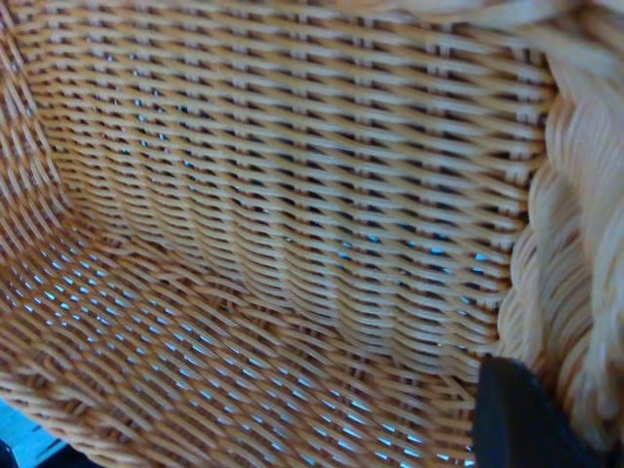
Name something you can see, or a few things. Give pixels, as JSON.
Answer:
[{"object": "orange weave", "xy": [292, 214]}]

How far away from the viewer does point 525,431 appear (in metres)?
0.095
